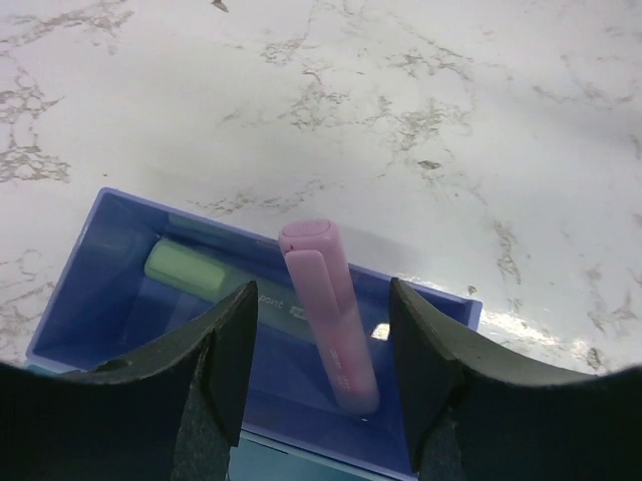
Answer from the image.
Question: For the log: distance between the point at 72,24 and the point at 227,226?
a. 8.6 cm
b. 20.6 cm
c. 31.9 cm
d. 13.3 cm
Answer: b

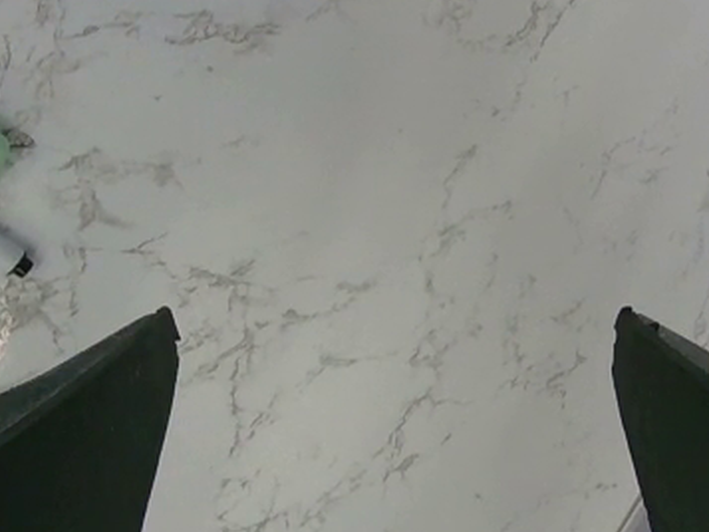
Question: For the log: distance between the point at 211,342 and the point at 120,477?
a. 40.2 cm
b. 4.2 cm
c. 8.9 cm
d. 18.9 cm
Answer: d

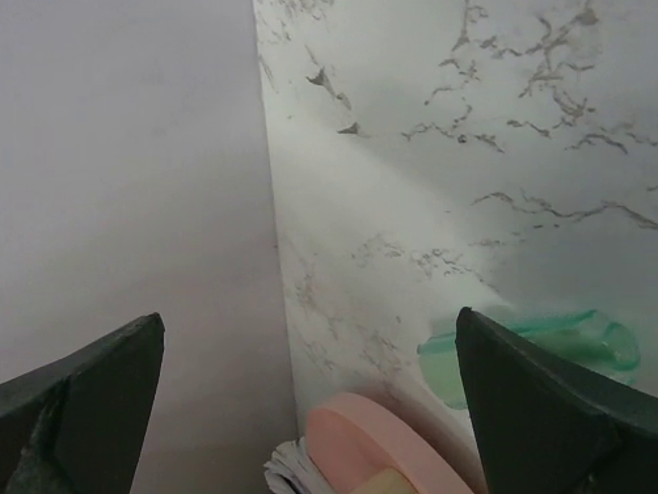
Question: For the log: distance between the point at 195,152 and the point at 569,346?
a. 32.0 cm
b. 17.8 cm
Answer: b

